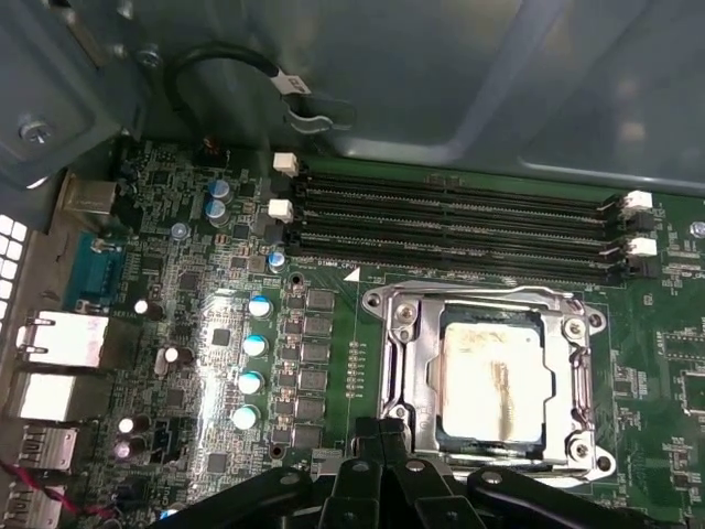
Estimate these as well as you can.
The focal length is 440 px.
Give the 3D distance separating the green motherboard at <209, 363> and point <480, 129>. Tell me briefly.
The distance is about 13.9 centimeters.
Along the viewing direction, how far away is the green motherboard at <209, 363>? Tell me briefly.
Around 16.9 centimeters.
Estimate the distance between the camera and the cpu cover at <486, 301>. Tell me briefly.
Estimated at 17.8 centimeters.
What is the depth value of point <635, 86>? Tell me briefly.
About 13.8 centimeters from the camera.
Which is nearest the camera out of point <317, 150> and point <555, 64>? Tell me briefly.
It looks like point <555, 64> is nearer.
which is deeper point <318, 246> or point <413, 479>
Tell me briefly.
Point <318, 246>, it's more distant.
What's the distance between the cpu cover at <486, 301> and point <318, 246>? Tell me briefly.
Approximately 7.2 centimeters.
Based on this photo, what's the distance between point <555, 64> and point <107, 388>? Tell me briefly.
Estimated: 18.8 centimeters.
